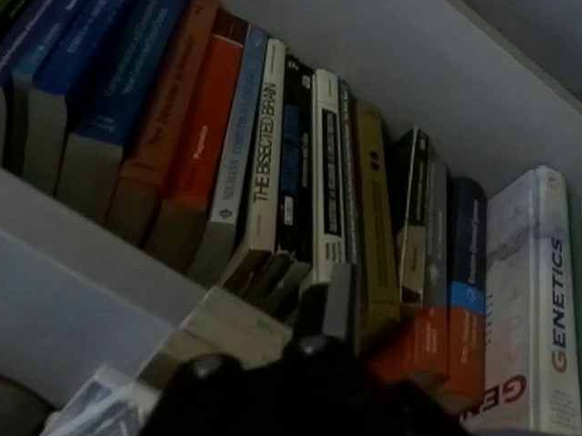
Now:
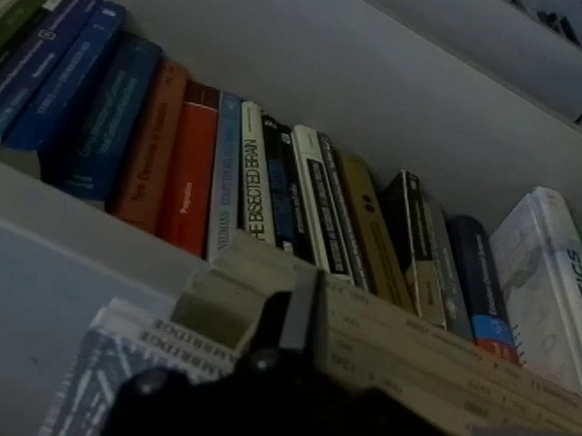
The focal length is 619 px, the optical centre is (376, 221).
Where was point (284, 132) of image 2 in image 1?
[306, 74]
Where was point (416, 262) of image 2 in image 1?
[408, 227]
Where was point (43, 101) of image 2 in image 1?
[74, 38]
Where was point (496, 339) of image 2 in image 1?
[468, 308]
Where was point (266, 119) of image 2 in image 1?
[290, 60]
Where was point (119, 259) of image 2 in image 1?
[117, 279]
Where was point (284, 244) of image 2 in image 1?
[285, 199]
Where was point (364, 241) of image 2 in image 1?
[362, 200]
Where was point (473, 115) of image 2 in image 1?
[491, 88]
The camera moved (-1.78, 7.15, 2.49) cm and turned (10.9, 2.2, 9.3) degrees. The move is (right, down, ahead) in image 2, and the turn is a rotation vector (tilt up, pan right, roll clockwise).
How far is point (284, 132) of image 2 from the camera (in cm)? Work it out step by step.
In image 1: (306, 74)
Lens distortion: small
Corrected for the turn = (306, 74) rotated by (-10.9, -2.2, -9.3) degrees = (271, 208)
Parallax in y = 208 − 132 = 76 px
Pixels from centre = 208 − 221 = -13 px
Depth = (focal length × move down − pixels from centre × move ahead) ÷ parallax = (619 × 7.15 − (-13) × 2.49) ÷ 76 = (4425.85 − (-32.37)) ÷ 76 = 4458.22 ÷ 76 = 58.7 cm
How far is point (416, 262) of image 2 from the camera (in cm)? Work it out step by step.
In image 1: (408, 227)
Lens distortion: small
Corrected for the turn = (408, 227) rotated by (-10.9, -2.2, -9.3) degrees = (395, 342)
Parallax in y = 342 − 262 = 80 px
Pixels from centre = 342 − 221 = 121 px
Depth = (focal length × move down − pixels from centre × move ahead) ÷ parallax = (619 × 7.15 − 121 × 2.49) ÷ 80 = (4425.85 − 301.29) ÷ 80 = 4124.56 ÷ 80 = 51.6 cm
